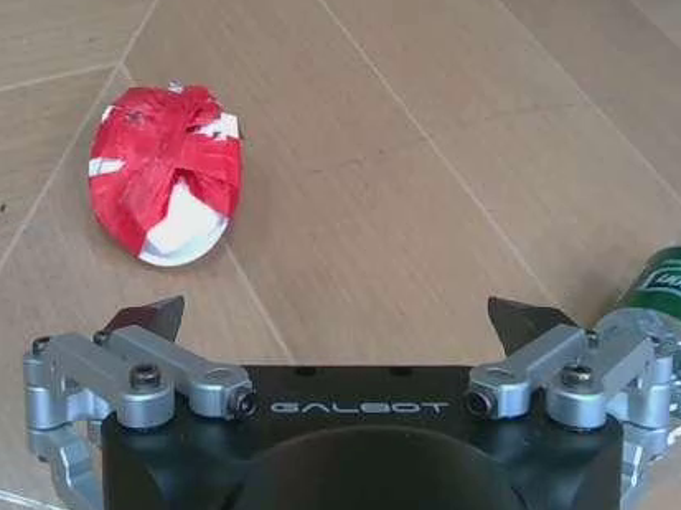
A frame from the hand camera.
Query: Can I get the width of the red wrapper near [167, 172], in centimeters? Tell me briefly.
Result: Looks like 6.3 cm.
